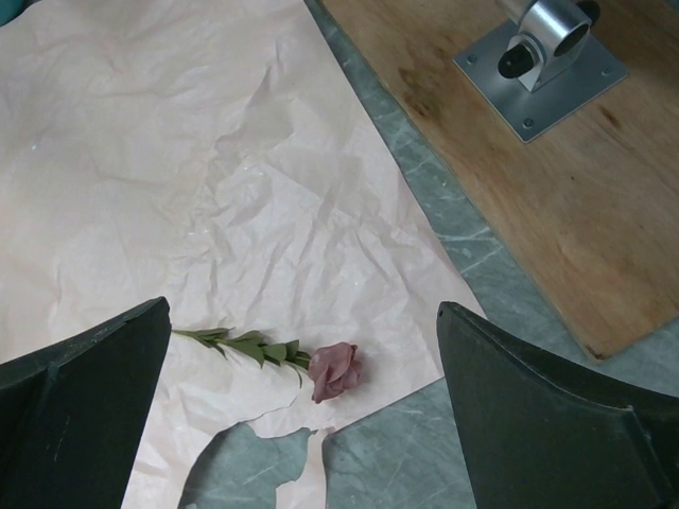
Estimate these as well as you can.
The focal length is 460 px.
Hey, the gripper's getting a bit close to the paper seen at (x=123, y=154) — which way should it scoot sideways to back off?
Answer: right
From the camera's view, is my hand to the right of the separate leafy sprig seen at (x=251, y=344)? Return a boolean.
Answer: true
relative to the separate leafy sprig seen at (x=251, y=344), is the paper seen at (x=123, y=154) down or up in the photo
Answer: up
